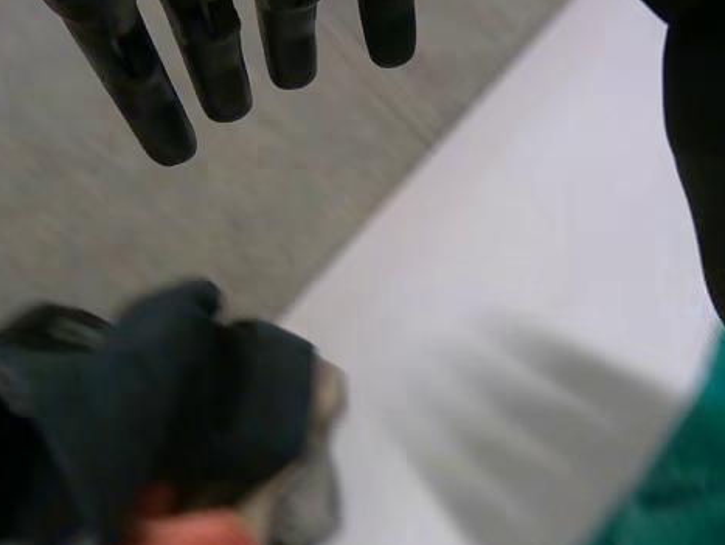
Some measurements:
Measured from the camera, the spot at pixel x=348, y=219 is 25.7 in away.
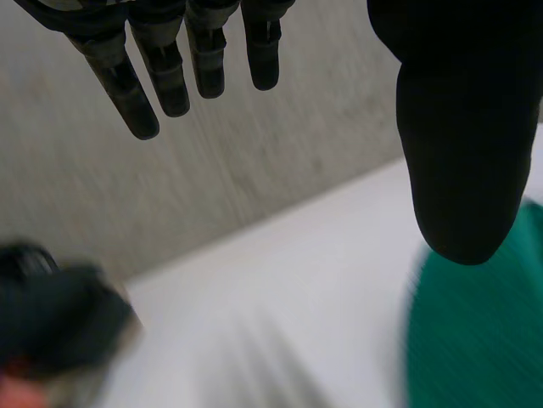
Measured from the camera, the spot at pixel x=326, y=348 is 12.4 in away.
